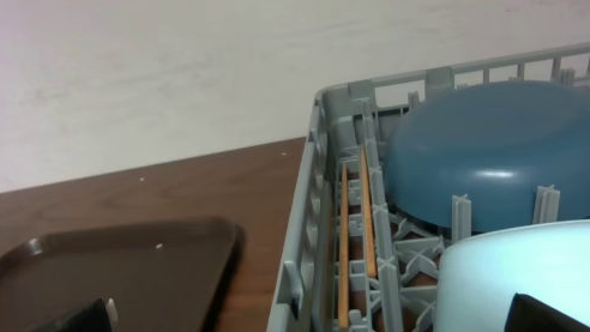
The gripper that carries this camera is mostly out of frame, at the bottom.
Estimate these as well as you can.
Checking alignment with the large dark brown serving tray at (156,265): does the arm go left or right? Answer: Left.
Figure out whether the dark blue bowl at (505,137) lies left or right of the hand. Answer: Right.
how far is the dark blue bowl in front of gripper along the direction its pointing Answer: 207 mm.
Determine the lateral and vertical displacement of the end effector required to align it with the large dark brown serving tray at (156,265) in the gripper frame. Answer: 160 mm to the left and 171 mm down.
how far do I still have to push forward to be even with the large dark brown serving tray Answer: 262 mm.
